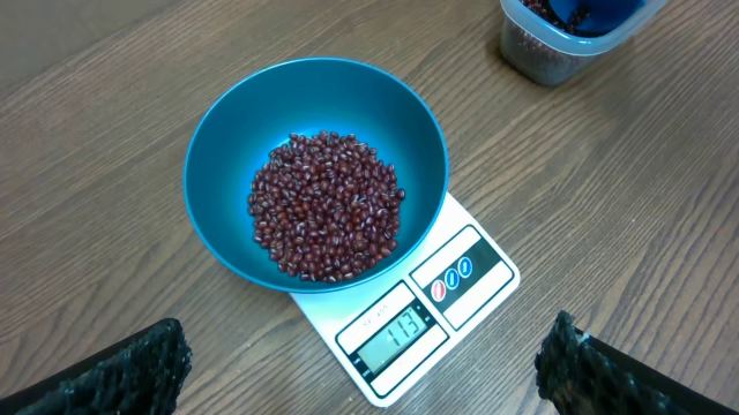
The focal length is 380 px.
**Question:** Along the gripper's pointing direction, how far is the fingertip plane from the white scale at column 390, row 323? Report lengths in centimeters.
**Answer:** Close to 14.1 cm.

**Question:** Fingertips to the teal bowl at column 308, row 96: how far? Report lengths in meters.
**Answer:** 0.233 m in a straight line.

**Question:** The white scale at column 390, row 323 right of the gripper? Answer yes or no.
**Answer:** yes

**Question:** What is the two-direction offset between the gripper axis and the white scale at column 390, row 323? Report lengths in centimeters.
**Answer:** Move the gripper 1.5 cm right and 12.7 cm down.

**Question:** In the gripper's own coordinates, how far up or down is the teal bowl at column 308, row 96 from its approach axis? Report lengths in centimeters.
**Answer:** For the arm to point straight at the teal bowl at column 308, row 96, its up/down shift in the tool frame is 2.3 cm up.

